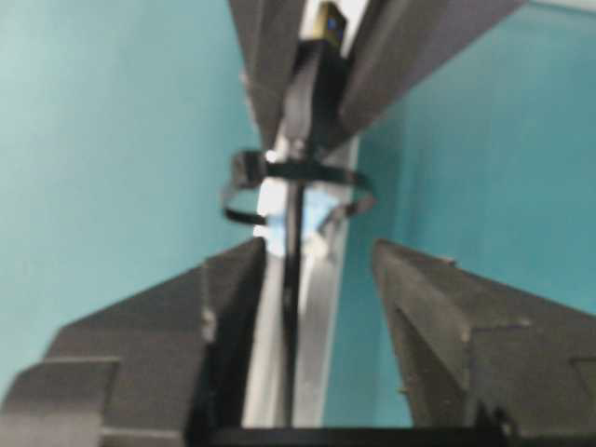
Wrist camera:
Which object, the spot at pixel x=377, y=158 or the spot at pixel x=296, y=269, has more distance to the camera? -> spot at pixel x=377, y=158
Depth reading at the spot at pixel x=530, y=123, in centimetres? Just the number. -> 24.1
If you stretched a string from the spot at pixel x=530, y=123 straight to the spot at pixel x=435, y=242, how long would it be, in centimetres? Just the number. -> 6.4
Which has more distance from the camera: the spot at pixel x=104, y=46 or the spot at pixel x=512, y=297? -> spot at pixel x=104, y=46
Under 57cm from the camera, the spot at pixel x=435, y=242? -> yep
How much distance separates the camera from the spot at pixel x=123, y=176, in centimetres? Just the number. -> 22.5
